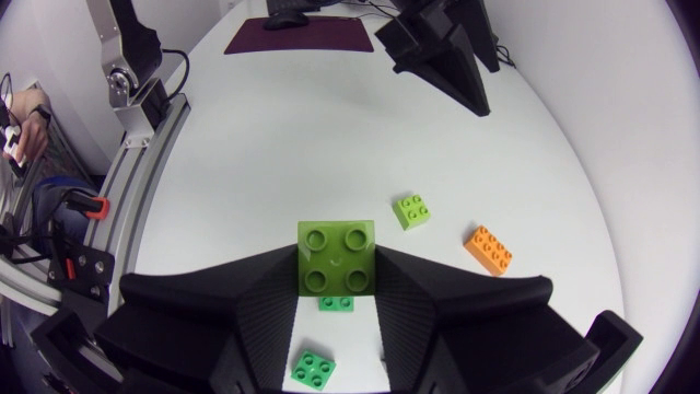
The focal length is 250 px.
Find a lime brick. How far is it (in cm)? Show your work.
Pixel: (335, 257)
Endpoints: (335, 221), (337, 296)
Apparent span = sqrt((337 - 335)**2 + (296 - 221)**2) = 75 px
Real span ~ 3.0 cm
Distance = focal length * real span / apparent span = 250 * 3.0 / 75 = 10.0 cm
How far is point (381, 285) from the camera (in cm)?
8.3
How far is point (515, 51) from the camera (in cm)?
62.1
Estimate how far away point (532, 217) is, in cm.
30.6
